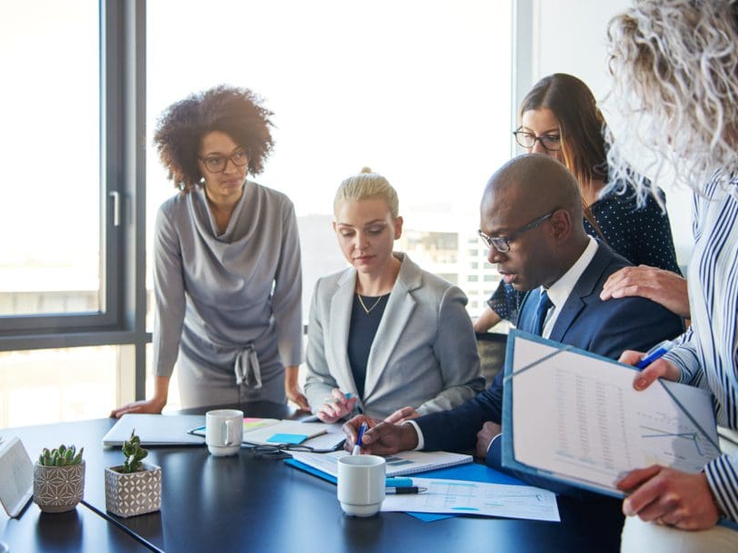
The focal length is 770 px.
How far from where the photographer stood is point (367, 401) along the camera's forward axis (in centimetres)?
240

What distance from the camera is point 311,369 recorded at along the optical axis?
8.42ft

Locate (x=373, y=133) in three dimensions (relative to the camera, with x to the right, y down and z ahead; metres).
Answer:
(0.02, -0.79, 4.21)

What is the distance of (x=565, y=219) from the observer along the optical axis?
187 cm

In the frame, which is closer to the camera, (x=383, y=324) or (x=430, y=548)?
(x=430, y=548)

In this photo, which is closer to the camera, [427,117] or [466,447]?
[466,447]

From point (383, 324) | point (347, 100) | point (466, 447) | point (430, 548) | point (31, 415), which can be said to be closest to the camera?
point (430, 548)

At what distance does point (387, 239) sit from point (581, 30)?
2.38 meters

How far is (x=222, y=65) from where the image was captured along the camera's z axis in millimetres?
3730

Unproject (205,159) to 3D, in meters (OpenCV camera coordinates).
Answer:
(-0.58, -0.42, 2.72)

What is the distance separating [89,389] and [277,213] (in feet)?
4.57

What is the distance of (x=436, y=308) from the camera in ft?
8.00

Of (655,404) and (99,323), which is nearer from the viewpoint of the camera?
(655,404)

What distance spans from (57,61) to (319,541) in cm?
290

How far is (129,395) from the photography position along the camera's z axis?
357cm

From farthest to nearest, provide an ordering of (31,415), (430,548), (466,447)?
(31,415), (466,447), (430,548)

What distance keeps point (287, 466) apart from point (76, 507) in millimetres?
443

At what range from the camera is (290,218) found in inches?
113

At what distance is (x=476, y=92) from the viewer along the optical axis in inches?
181

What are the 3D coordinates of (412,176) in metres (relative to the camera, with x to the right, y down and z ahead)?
(0.25, -0.57, 4.39)

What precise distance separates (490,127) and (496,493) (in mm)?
3516

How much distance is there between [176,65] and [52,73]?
1.79 feet

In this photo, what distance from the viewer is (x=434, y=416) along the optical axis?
1841 millimetres
